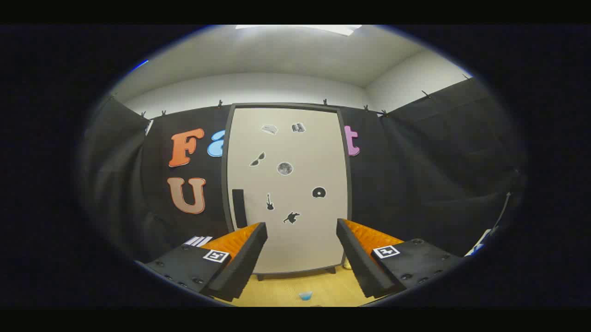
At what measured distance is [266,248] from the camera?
17.62 inches

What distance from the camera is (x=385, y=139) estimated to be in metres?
1.230

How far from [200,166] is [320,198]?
88.2 cm

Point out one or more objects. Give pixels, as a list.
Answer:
- wooden tabletop [277, 290]

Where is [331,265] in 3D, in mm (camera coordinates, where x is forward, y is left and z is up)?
(501, -133, -442)

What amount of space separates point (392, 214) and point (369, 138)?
31.56 inches

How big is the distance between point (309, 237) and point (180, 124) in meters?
1.332

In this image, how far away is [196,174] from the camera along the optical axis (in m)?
0.885

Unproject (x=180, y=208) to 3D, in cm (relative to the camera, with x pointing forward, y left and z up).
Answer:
(80.3, 84.8, -30.0)

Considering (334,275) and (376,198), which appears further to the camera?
(376,198)

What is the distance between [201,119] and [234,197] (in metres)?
1.012

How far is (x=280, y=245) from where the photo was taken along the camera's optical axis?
45.6 cm

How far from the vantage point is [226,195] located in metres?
0.417

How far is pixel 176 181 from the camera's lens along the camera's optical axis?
32.42 inches

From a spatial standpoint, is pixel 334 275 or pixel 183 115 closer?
pixel 334 275

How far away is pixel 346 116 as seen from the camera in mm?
1258

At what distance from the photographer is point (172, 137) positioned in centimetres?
87.7
